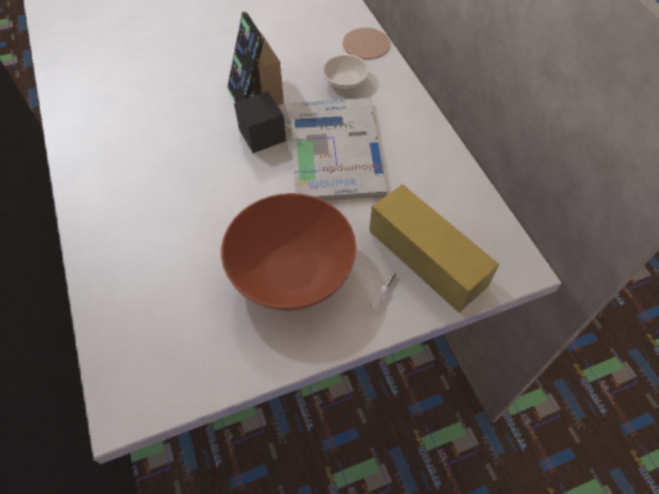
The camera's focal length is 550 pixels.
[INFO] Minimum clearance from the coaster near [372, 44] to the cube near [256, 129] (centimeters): 23 cm
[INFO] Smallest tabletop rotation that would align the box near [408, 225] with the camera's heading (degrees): 41°
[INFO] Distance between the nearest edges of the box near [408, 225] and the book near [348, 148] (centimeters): 3 cm
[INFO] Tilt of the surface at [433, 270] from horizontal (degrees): 89°
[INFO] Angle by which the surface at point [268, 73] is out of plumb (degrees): 0°
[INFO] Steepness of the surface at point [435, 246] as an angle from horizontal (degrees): 0°
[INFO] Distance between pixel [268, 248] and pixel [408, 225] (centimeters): 22 cm
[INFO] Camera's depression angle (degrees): 58°
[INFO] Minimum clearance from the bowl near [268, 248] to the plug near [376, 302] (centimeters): 5 cm
